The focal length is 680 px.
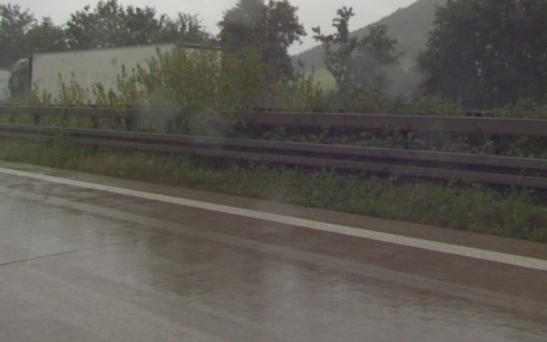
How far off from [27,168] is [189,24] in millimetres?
40516

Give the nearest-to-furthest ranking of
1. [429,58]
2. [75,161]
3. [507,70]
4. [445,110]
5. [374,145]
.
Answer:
[445,110] → [374,145] → [75,161] → [507,70] → [429,58]

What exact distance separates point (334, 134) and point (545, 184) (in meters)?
3.32

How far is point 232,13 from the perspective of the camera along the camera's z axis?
1836 inches

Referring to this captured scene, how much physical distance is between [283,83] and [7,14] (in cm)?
7161

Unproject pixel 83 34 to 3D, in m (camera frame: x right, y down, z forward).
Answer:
(-15.77, -11.13, 57.36)

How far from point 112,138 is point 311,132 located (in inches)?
231

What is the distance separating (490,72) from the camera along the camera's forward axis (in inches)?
1332

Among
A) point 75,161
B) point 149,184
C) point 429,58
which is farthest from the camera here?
point 429,58

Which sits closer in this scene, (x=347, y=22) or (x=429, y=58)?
(x=429, y=58)

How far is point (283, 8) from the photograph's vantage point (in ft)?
150

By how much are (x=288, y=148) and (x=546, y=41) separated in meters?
23.7

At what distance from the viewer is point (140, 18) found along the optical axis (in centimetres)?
5619

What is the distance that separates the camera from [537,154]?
738 centimetres

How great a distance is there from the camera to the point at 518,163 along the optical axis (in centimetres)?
734

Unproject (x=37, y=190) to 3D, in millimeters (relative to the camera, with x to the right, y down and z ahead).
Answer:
(-4759, 333, 14468)

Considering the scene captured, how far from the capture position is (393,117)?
8817 millimetres

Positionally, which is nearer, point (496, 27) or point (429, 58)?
point (496, 27)

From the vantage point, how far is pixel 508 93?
3424cm

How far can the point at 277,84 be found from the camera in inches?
399

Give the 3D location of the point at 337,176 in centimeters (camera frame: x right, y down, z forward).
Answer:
(85, 6, 899)

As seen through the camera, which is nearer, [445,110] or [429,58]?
[445,110]

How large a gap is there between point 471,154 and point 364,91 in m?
1.93
